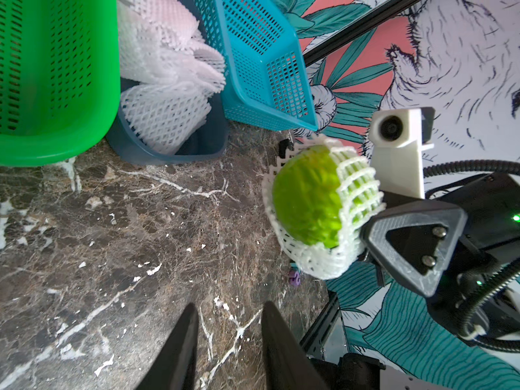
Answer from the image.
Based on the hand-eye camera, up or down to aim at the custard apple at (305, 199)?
Nudge it up.

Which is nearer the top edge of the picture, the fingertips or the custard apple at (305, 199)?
The custard apple at (305, 199) is nearer the top of the picture than the fingertips.

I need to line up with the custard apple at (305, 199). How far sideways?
Approximately 2.0 in right.

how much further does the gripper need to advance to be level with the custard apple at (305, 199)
Approximately 2.6 in.

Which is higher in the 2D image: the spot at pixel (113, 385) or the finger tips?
In the 2D image, the finger tips appear higher than the spot at pixel (113, 385).

